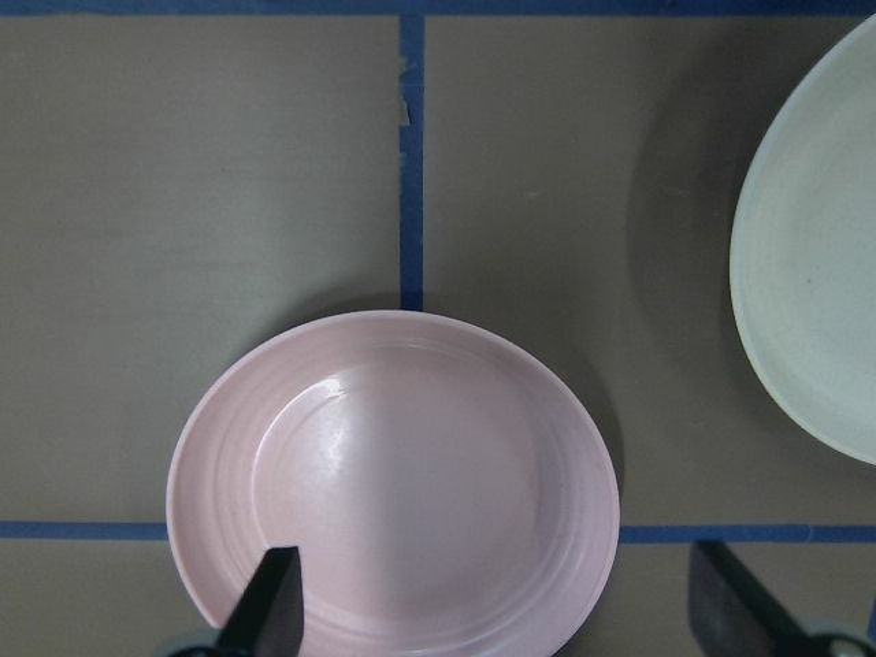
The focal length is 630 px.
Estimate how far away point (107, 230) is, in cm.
26.9
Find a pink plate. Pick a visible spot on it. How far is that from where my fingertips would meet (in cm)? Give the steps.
Where the fingertips would meet: pixel (490, 557), depth: about 16.0 cm
Pink plate: pixel (397, 444), depth: about 29.0 cm
Ahead = object depth - fingertip depth = 29.0 - 16.0 = 13.0 cm
Right of the fingertips: about -3.3 cm
Down from the fingertips: about -0.5 cm
Straight-line distance = sqrt(ahead^2 + right^2 + down^2) = sqrt(13.0^2 + (-3.3)^2 + (-0.5)^2) = 13.4 cm
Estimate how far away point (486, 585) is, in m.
0.308
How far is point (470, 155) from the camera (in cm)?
25.8
